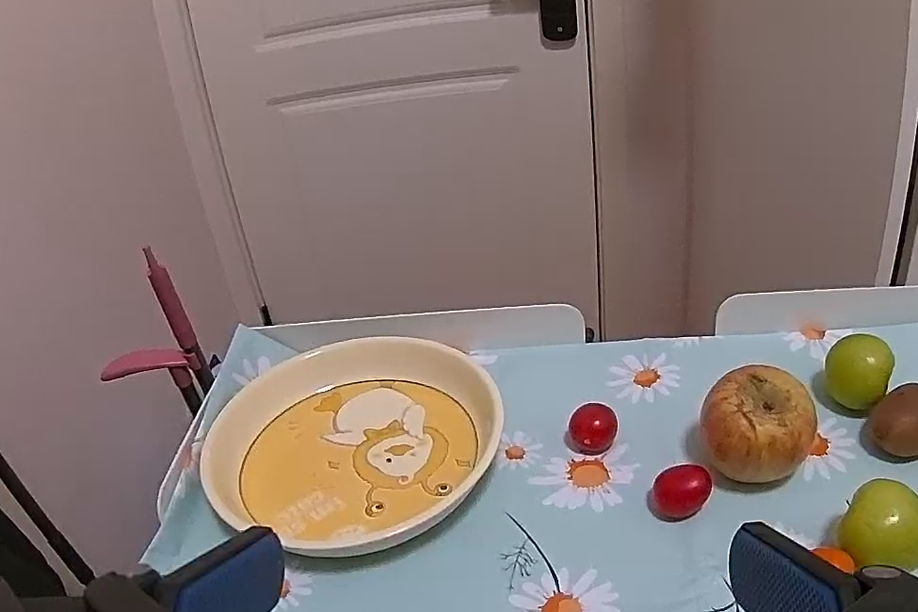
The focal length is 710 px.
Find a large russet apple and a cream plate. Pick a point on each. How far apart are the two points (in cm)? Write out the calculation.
Large russet apple: pixel (759, 424), depth ≈ 38.7 cm
Cream plate: pixel (222, 466), depth ≈ 44.6 cm
Gap in the image plane ≈ 33.9 cm
Depth gap = 44.6 - 38.7 = 5.9 cm
Total distance = √(gap in the image plane² + depth gap²) = √(33.9² + 5.9²) = 34.4 cm
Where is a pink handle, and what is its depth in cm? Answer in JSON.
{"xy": [171, 307], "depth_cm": 64.9}
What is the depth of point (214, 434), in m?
0.454
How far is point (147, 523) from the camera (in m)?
1.124
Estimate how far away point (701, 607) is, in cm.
35.4
